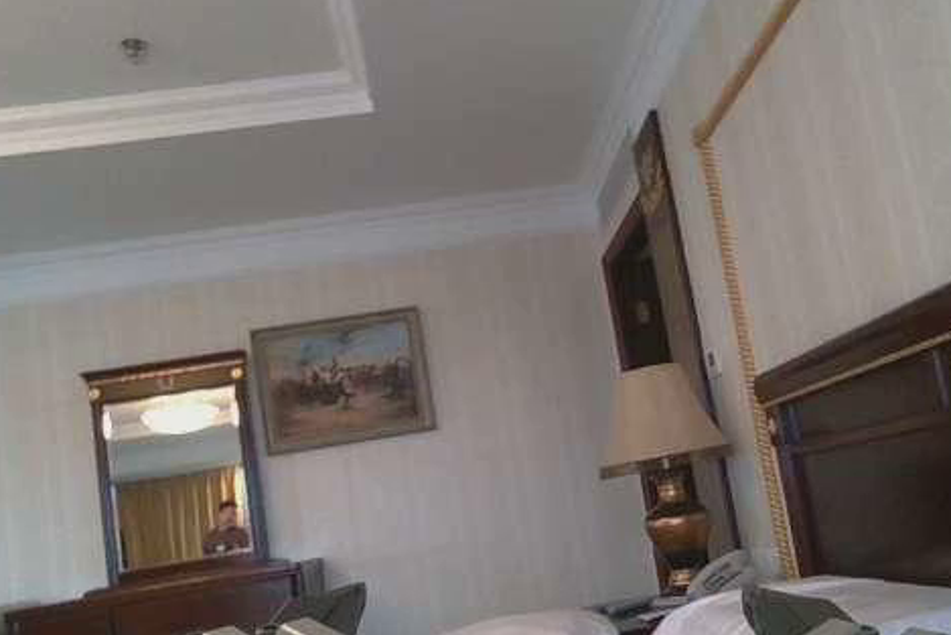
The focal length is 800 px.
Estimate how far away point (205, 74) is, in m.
2.616
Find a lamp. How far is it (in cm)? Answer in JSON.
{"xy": [664, 431], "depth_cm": 231.1}
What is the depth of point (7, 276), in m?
3.511
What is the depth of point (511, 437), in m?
3.593
